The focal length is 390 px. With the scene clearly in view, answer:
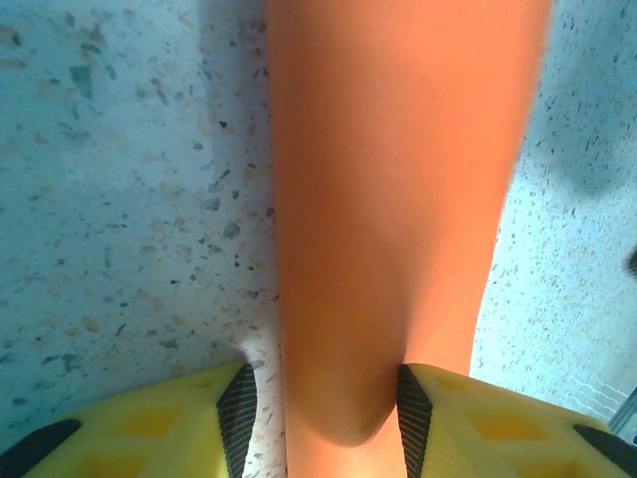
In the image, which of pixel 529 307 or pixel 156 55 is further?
pixel 529 307

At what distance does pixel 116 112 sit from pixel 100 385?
5.0cm

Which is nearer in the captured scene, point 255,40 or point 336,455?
point 255,40

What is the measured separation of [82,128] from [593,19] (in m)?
0.17

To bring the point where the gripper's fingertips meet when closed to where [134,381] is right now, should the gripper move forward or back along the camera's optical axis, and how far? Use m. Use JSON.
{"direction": "back", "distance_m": 0.017}

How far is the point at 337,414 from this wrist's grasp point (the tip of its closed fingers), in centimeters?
1.1

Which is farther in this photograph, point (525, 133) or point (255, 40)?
point (525, 133)

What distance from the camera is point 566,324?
235 mm

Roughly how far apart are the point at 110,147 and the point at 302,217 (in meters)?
0.04

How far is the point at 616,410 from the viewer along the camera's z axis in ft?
1.48

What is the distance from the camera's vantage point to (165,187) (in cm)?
6.9

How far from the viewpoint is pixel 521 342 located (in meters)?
0.20

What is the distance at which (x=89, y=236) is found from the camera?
0.208 feet

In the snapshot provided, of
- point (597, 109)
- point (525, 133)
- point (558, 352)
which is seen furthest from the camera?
point (558, 352)

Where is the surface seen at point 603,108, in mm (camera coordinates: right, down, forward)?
(129, -59, 174)

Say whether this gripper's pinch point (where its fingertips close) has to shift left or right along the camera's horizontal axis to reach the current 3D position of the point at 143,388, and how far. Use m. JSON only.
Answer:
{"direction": "left", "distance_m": 0.035}

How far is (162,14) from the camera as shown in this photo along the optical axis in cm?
6.1

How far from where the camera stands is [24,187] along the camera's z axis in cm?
5.6

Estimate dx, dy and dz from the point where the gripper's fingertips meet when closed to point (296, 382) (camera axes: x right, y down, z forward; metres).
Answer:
(-0.007, 0.002, 0.003)

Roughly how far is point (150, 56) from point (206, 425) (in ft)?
0.20

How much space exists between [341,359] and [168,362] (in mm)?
38

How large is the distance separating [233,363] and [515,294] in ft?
0.46

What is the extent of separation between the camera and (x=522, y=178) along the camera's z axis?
0.15 meters

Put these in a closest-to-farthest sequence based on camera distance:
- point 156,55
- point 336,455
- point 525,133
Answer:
point 156,55 < point 336,455 < point 525,133

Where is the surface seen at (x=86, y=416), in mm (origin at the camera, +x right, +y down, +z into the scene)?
(-39, 30, 64)

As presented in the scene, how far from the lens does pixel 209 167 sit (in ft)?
0.24

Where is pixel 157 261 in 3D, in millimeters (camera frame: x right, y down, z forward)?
(-30, 4, 72)
